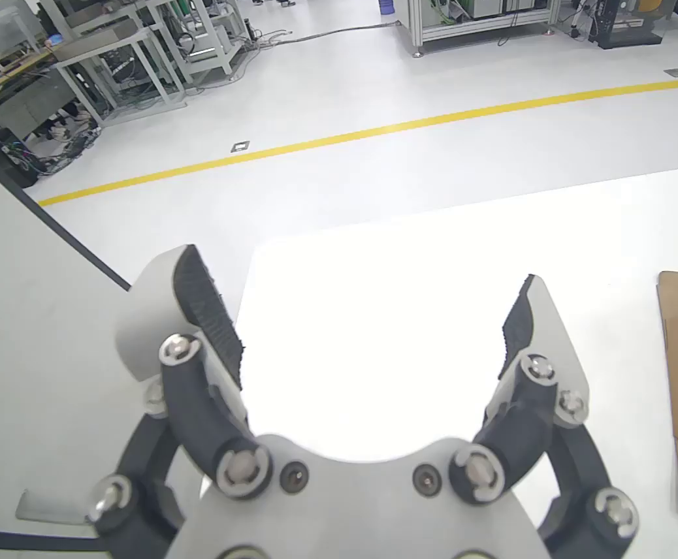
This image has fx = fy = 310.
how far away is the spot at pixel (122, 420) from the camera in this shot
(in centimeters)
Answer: 46
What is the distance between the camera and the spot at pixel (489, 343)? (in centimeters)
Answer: 32
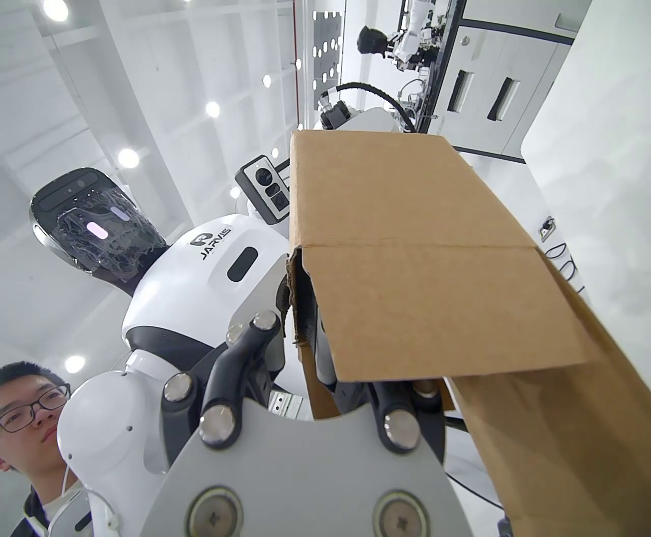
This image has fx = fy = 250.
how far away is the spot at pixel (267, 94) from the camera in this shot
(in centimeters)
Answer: 486
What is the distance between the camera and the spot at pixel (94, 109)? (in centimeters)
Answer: 257
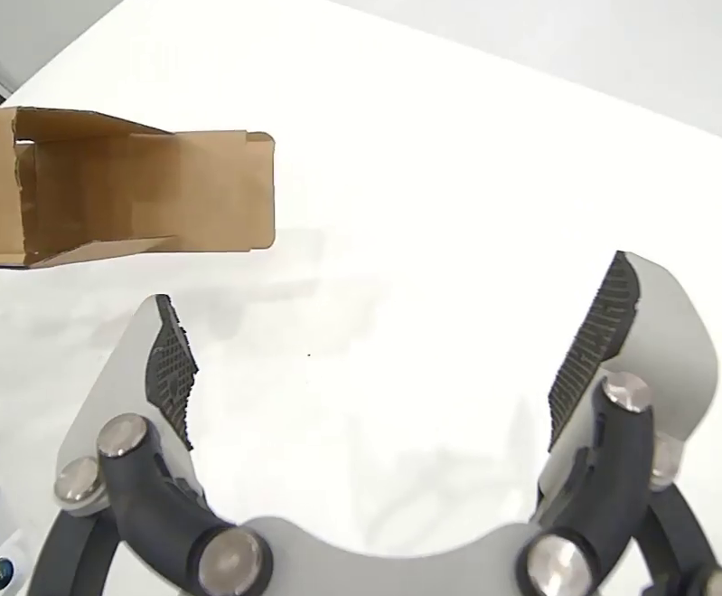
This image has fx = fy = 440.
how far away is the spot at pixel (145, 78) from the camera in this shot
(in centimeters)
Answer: 57
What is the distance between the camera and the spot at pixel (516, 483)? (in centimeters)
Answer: 27
